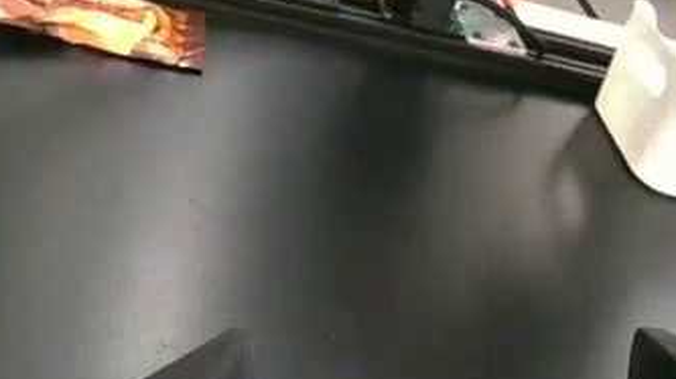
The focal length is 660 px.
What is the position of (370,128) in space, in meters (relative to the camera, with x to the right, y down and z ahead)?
(0.021, -0.037, 0.419)

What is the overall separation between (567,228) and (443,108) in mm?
129

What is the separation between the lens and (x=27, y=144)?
0.34 m

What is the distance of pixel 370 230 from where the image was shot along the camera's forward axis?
33.8cm

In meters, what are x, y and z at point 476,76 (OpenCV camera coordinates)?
(0.109, -0.088, 0.517)

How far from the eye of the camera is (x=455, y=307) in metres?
0.31

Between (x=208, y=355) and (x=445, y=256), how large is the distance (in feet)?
0.83

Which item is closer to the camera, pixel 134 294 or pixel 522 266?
pixel 134 294

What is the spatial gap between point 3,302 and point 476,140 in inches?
11.48

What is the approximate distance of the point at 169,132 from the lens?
36.8 centimetres

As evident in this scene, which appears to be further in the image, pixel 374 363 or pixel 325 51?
pixel 325 51

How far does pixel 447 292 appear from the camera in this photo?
1.030 feet

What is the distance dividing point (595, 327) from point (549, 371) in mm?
47

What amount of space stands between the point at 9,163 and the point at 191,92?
0.12 metres

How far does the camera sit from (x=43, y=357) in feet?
0.80

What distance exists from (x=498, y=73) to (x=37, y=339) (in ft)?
1.30

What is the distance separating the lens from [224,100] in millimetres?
407

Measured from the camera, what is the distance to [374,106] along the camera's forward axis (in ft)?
1.45

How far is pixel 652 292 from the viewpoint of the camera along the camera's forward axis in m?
0.35

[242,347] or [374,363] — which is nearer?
[242,347]

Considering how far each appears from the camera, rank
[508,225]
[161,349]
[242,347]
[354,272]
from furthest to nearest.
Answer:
[508,225], [354,272], [161,349], [242,347]

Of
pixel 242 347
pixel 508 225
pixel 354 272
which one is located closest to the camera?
pixel 242 347

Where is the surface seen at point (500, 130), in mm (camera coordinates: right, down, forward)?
(113, -41, 456)
